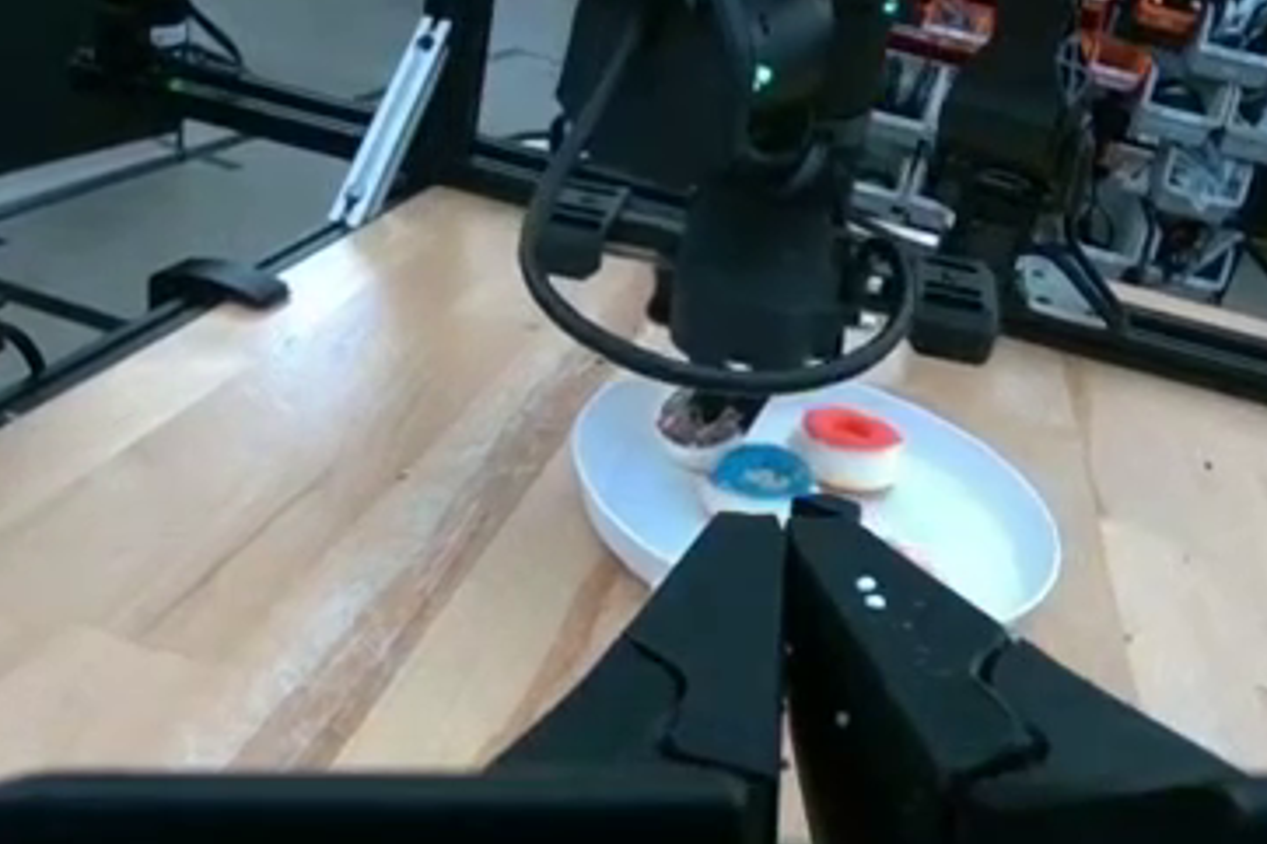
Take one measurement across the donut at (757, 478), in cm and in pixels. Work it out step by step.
Real size: about 4.0 cm
Opposite edges: (708, 481), (813, 481)
Size in pixels = 813 - 708 = 105 px
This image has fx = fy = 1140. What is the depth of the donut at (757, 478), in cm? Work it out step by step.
Distance = focal length * real size / size in pixels = 1140 * 4.0 / 105 = 43.4 cm
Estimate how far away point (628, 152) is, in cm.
32.3
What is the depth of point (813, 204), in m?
0.38
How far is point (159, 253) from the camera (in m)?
2.44
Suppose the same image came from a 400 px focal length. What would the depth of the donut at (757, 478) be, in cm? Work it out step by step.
Distance = focal length * real size / size in pixels = 400 * 4.0 / 105 = 15.2 cm
